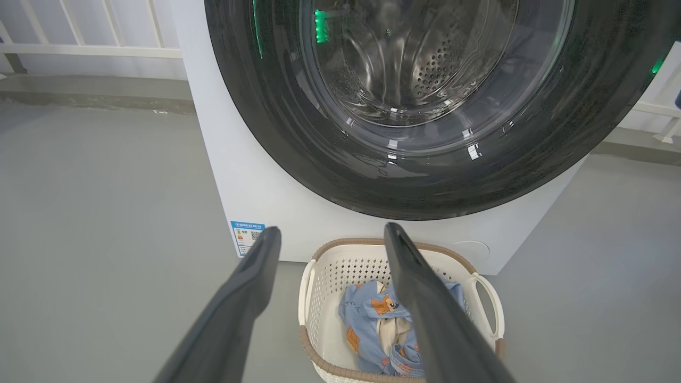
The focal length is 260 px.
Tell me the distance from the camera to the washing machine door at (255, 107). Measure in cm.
About 32.5 centimeters
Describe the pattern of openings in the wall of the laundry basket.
Rows of small holes
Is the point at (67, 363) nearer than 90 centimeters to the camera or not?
Yes
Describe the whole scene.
A white washing machine with a large, dark-rimmed round door stands on a plain grey floor, with white railings behind it. In front of it sits a white basket with a brown rim, holding crumpled blue patterned fabric. Two dark gripper fingers reach in from the bottom of the view.
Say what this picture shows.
A two-fingered gripper points down at a laundry basket holding blue fabric, in front of a white front-loading washing machine.
